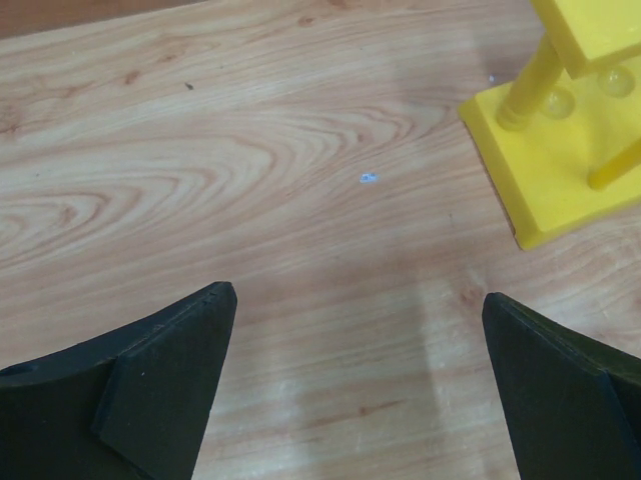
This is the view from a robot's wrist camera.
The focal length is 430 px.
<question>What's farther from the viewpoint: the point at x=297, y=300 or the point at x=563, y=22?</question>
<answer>the point at x=297, y=300</answer>
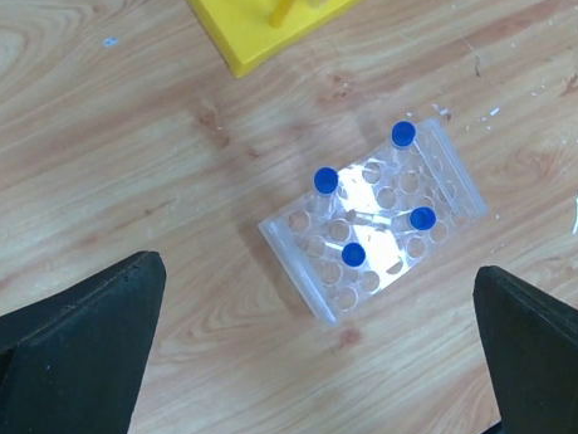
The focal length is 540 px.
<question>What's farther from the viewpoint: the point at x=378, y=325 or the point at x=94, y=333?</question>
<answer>the point at x=378, y=325</answer>
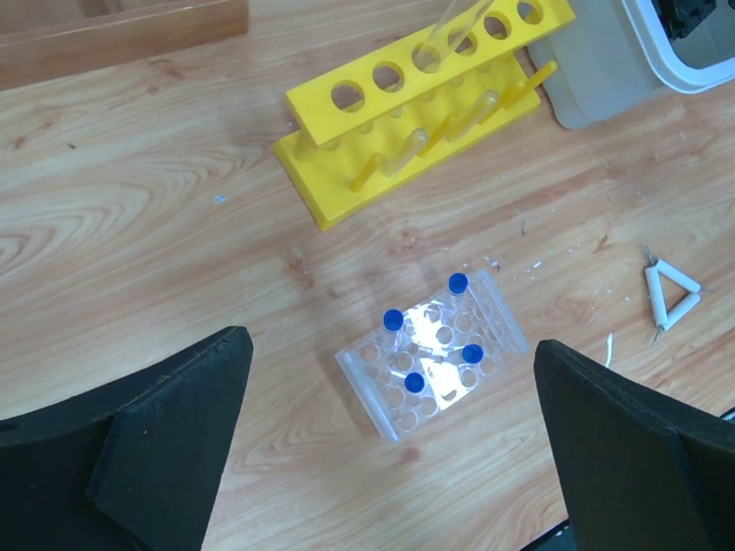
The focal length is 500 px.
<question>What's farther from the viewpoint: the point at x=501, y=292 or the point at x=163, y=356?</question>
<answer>the point at x=501, y=292</answer>
